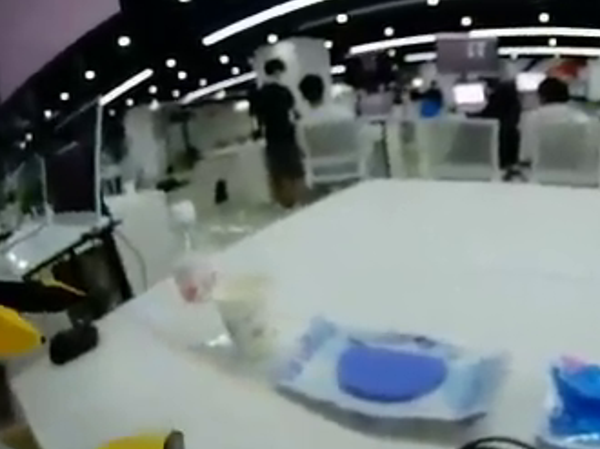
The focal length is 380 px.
What is the depth value of the surface at (511, 324) in mm? -> Approx. 377 mm.
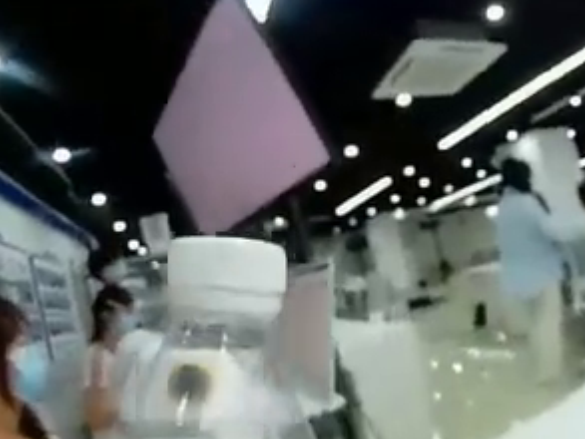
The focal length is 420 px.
What is the depth value of the surface at (514, 258) in mm? -> Approx. 2583 mm.
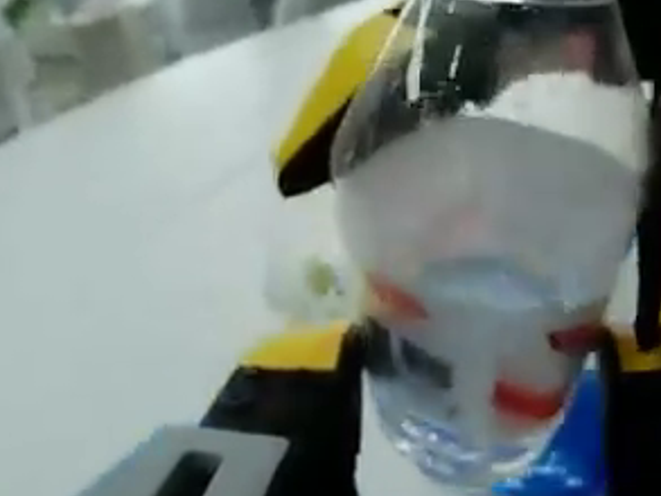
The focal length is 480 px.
What is the depth value of the surface at (409, 357) in mm? -> Approx. 87 mm.
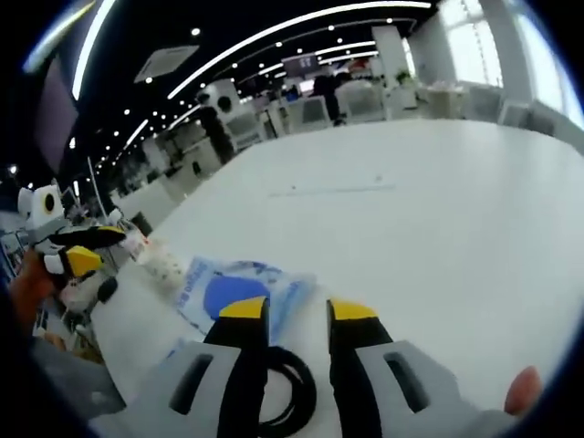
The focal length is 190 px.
What is the depth value of the pale speckled roll at (162, 262) in mm? -> Approx. 277 mm.
